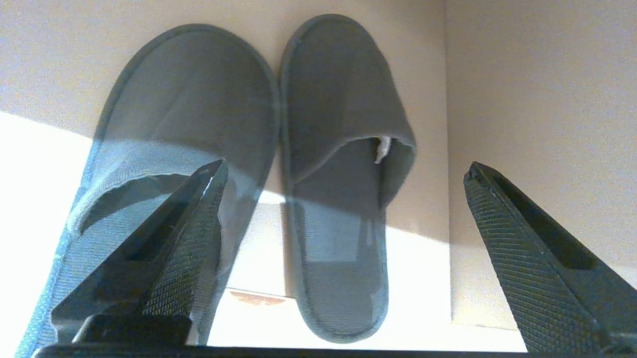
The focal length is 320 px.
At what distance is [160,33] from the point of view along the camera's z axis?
24.8 centimetres

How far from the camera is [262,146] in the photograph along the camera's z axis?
0.843 feet

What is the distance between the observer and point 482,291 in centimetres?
30.9

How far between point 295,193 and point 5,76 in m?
0.20

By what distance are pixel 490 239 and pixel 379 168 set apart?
0.20m

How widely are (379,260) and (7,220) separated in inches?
10.05

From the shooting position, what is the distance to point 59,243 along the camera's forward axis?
0.603 feet

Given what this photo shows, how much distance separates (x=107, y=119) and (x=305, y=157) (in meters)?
0.14

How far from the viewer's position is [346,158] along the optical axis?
288 millimetres

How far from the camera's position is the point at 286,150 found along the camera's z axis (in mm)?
271

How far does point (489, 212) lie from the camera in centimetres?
10.3

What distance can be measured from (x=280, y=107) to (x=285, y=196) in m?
0.08

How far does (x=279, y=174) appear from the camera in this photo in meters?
0.27

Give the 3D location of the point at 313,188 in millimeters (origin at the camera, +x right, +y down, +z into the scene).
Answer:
(-6, 4, 271)

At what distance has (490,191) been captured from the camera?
10.2 cm

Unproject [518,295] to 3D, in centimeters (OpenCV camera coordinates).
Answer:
(5.5, 3.1, 8.9)

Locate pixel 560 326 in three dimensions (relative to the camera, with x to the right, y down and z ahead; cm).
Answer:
(5.5, 3.3, 7.3)
